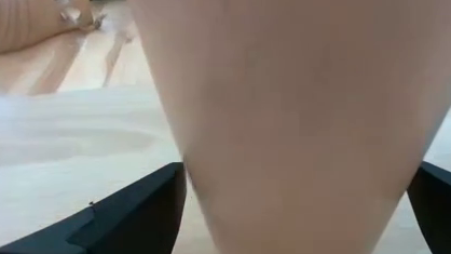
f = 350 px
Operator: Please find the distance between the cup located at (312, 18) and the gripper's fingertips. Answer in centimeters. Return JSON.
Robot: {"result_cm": 6.9}
